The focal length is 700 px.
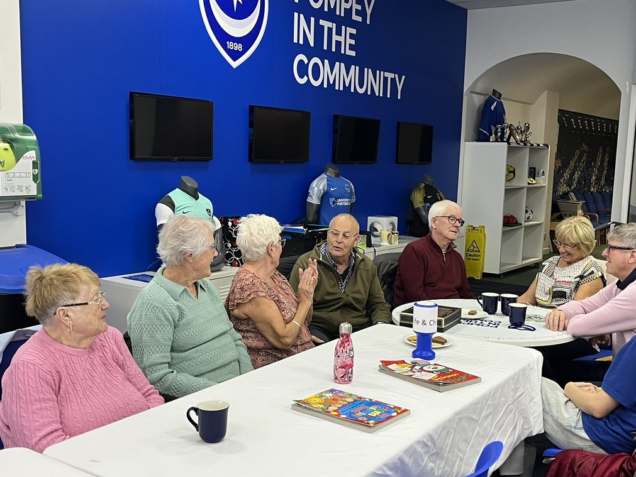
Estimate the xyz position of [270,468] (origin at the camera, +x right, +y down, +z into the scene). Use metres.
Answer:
(-0.11, 0.56, 1.69)

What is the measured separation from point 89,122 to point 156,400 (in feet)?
8.80

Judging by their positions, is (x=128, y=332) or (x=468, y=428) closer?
(x=468, y=428)

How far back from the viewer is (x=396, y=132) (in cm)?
778

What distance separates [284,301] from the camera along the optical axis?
3325 millimetres

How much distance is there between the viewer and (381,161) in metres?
7.60

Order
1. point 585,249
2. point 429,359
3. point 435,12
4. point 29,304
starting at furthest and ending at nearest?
point 435,12 → point 585,249 → point 429,359 → point 29,304

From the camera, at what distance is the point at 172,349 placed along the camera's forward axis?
2.74 m

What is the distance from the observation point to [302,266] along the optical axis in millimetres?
4030

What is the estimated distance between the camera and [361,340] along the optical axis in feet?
9.87

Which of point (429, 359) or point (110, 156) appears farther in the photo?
point (110, 156)

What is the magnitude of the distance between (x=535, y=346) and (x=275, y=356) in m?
1.22

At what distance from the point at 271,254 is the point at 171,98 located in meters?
2.26

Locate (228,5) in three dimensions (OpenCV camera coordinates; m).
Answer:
(-0.70, -1.84, 5.55)

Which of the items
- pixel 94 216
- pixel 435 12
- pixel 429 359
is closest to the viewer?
pixel 429 359

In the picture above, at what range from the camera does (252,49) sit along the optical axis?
229 inches

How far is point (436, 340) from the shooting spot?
9.57 ft

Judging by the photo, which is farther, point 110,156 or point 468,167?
point 468,167

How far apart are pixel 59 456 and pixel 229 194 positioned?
13.4ft

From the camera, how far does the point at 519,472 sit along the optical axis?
267cm

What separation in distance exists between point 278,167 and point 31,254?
2725 millimetres

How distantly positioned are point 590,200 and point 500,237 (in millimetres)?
5189

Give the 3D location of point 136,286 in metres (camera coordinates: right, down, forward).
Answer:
(-1.16, 0.31, 4.49)
